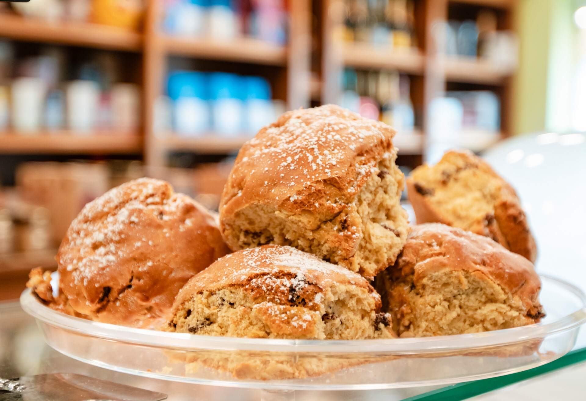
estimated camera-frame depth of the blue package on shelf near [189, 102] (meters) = 2.42
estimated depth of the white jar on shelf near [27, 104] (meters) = 2.15
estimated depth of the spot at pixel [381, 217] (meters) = 1.25
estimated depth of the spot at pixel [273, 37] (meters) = 2.56
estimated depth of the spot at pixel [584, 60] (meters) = 3.26
